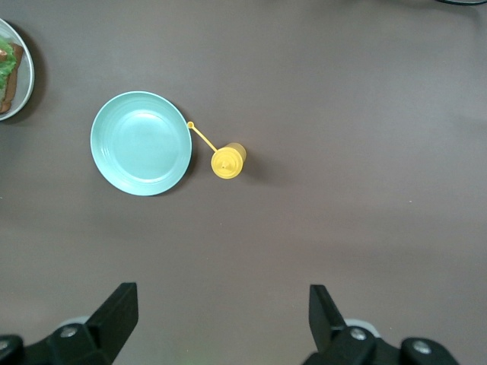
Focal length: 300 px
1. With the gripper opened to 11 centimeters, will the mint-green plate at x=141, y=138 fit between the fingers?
no
